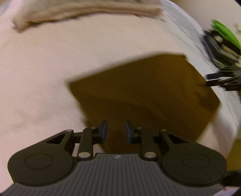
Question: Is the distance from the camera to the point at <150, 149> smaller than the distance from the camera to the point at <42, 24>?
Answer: Yes

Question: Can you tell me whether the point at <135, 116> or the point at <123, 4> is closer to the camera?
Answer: The point at <135, 116>

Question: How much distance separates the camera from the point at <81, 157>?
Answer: 6.0 centimeters

